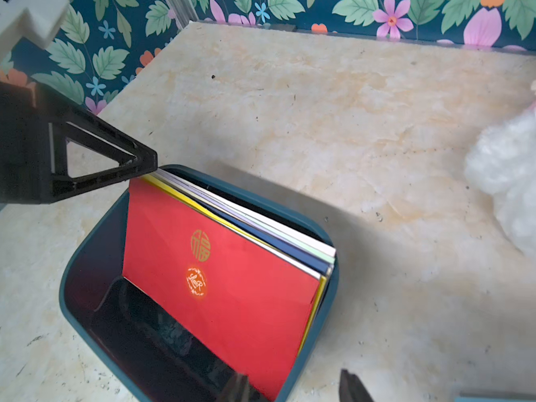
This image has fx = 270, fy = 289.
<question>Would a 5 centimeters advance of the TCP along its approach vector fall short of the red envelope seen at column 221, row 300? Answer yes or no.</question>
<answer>Yes</answer>
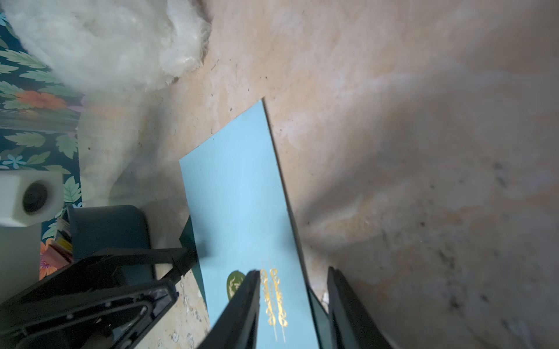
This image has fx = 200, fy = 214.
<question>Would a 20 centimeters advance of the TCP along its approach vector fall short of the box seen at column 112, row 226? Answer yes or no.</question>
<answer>No</answer>
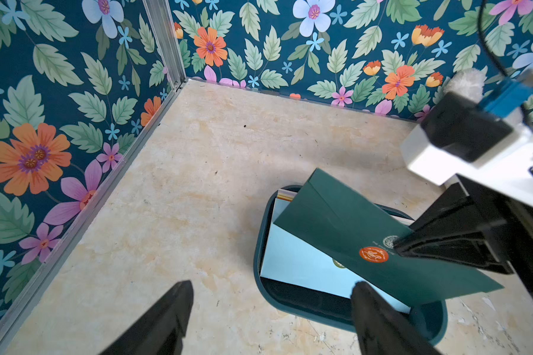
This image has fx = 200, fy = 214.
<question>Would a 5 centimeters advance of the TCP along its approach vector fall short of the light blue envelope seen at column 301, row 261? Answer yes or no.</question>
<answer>Yes</answer>
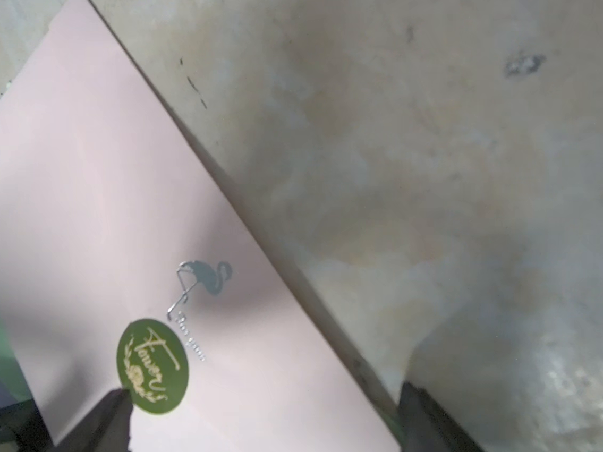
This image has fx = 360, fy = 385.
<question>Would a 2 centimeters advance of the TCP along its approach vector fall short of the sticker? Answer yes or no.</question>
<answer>Yes</answer>
